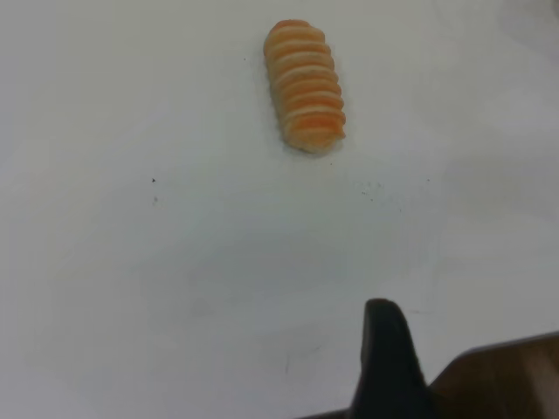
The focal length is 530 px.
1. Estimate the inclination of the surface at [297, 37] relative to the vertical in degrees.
82
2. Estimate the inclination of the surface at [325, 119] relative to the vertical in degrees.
67
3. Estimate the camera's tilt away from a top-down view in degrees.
27
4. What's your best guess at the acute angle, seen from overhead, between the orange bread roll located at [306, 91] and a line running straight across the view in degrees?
81
